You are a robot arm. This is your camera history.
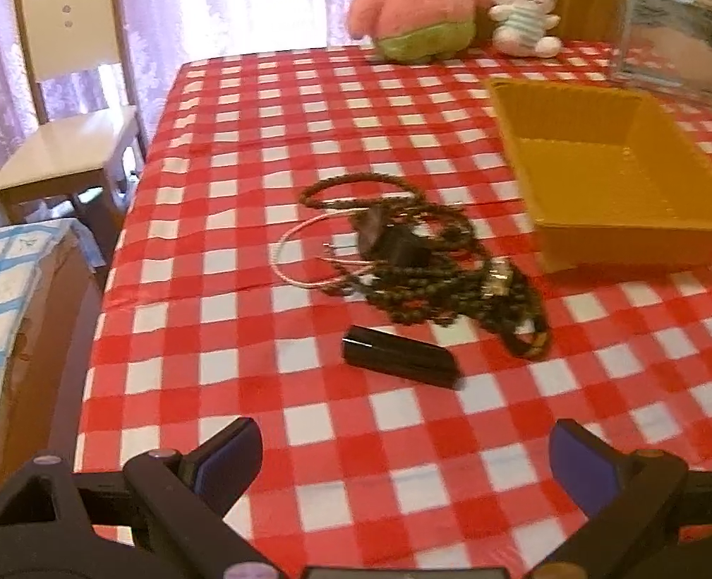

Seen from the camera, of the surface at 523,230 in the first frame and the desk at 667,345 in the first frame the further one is the surface at 523,230 in the first frame.
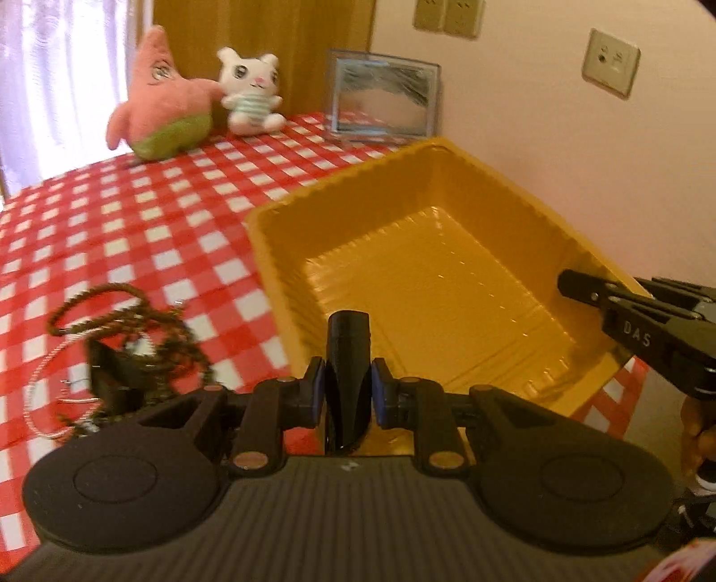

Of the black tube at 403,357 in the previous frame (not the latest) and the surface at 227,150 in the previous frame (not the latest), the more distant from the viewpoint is the surface at 227,150 in the previous frame (not the latest).
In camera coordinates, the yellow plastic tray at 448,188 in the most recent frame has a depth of thirty-one centimetres.
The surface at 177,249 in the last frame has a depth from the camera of thirty-three centimetres.
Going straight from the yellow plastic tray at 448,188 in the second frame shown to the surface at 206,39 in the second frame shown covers fifty-five centimetres.
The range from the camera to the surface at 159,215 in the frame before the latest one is forty-seven centimetres.
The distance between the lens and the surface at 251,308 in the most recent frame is twenty-eight centimetres.
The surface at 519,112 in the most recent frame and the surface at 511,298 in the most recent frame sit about forty centimetres from each other.
